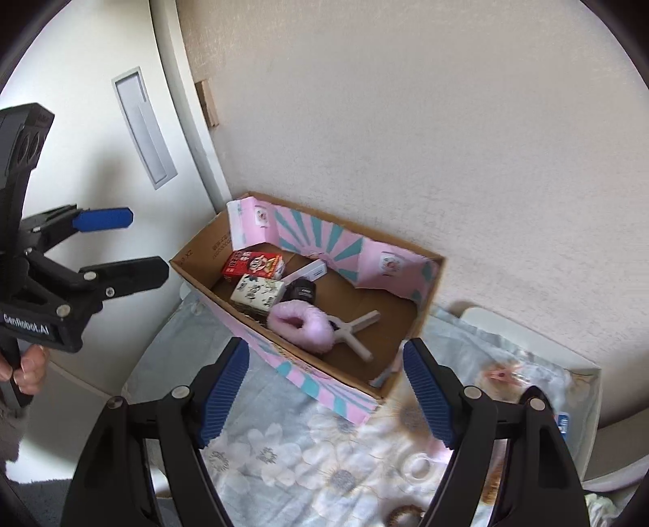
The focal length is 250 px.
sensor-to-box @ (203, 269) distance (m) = 0.344
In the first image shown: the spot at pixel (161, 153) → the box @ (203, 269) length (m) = 0.194
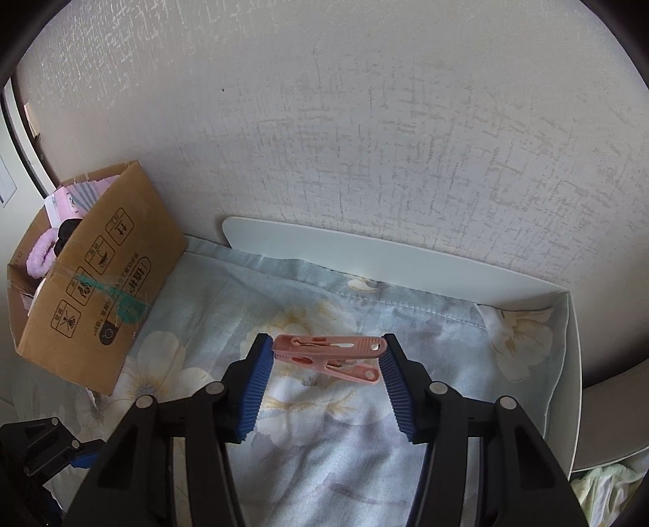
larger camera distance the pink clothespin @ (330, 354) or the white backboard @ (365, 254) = white backboard
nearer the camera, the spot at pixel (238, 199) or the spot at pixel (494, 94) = spot at pixel (494, 94)
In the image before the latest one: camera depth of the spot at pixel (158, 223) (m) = 0.324
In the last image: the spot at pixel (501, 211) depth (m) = 0.125
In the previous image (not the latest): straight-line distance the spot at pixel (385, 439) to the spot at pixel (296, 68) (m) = 0.404
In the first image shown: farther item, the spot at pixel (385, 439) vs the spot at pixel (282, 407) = spot at pixel (282, 407)
